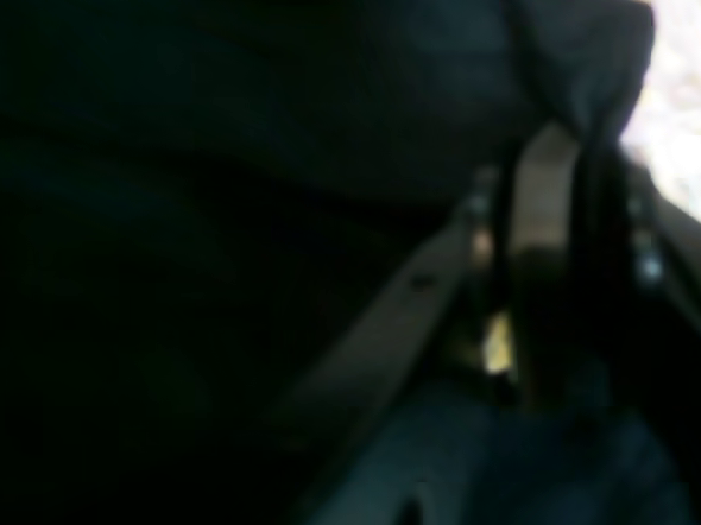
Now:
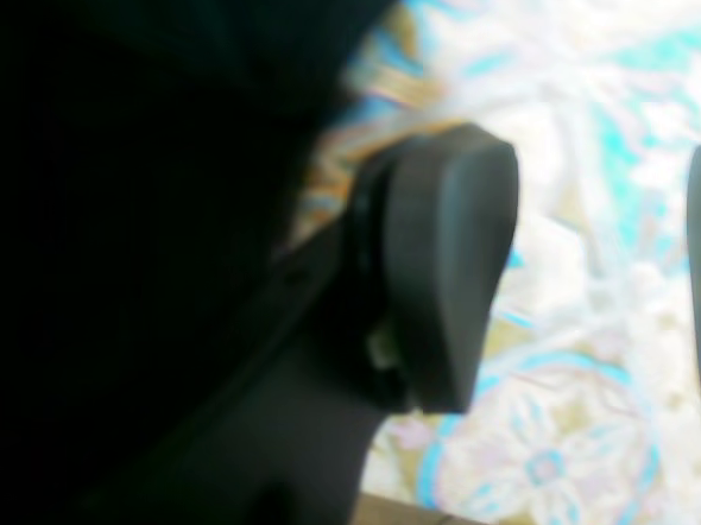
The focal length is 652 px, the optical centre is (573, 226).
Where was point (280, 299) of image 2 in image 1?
on the gripper
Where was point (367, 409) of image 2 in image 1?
on the gripper
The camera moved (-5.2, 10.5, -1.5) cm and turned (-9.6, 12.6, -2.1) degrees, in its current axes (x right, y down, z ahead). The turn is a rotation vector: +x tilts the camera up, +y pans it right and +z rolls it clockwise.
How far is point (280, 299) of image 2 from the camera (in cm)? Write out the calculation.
Same point in image 1: it moves with the camera, so can't triangulate
Depth by eye: about 7.8 cm
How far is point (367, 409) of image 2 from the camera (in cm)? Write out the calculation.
Same point in image 1: it moves with the camera, so can't triangulate
Depth by eye: about 9.3 cm
